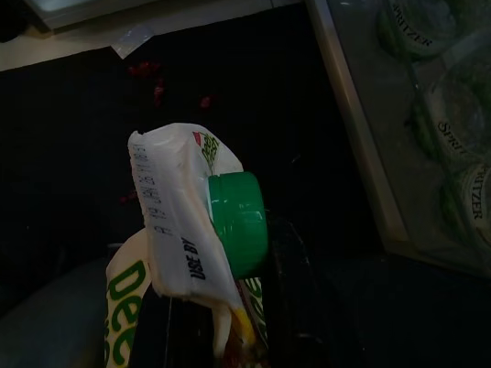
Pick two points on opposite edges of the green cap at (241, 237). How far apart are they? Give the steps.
True span ≈ 2.5 cm
Edges: (232, 173), (248, 277)
Apparent span = √((248 − 232)² + (277 − 173)²) = 105 px
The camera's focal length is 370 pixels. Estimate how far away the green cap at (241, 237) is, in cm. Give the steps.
Depth = focal length × true span / apparent span = 370 × 2.5 / 105 = 8.8 cm
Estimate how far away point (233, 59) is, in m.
0.653
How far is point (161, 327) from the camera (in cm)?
6.5
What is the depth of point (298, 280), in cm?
7.1
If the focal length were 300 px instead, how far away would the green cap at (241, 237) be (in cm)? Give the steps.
Depth = focal length × true span / apparent span = 300 × 2.5 / 105 = 7.1 cm
